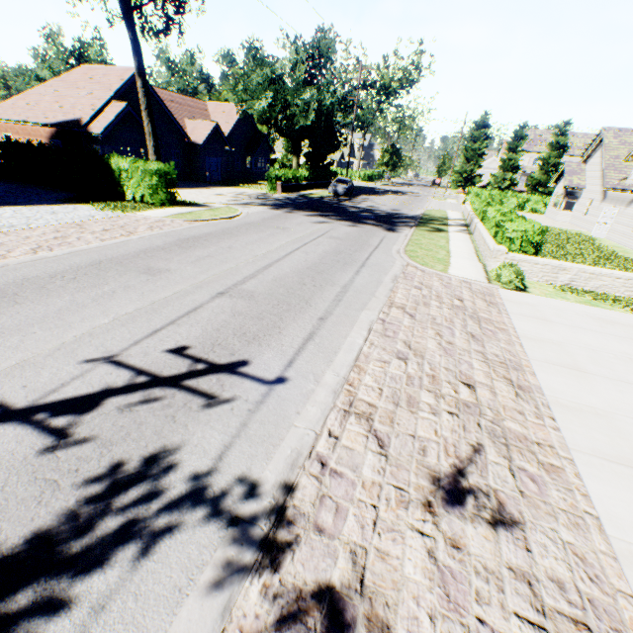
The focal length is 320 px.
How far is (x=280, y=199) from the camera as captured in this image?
979 inches

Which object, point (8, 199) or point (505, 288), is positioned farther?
point (8, 199)

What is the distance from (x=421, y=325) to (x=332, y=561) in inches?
211

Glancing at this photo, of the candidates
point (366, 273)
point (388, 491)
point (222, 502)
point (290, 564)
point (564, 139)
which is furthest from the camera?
point (564, 139)

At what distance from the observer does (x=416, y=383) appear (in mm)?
5324

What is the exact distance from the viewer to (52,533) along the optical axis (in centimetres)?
286

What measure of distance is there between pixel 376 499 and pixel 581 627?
184 centimetres

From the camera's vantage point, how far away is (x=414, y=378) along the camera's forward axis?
5445 millimetres

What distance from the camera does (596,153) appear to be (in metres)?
28.9

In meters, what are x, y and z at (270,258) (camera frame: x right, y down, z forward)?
(-1.59, -2.00, 10.93)

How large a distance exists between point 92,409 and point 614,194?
34300 mm

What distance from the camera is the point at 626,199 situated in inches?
886

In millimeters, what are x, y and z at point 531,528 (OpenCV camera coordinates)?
(2262, 2231, 3328)

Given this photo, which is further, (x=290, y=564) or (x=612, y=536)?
(x=612, y=536)

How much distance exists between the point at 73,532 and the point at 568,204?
45283 millimetres

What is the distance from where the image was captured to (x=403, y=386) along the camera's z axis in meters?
5.23

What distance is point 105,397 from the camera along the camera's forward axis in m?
4.41

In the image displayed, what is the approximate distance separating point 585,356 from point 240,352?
23.9 ft

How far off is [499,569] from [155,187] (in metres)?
19.1

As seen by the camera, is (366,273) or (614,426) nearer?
(614,426)

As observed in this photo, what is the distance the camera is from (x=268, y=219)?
56.9 ft

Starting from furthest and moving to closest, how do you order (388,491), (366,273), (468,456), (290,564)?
(366,273) → (468,456) → (388,491) → (290,564)

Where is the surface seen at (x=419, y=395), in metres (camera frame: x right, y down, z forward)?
(1.65, 1.26, 5.05)
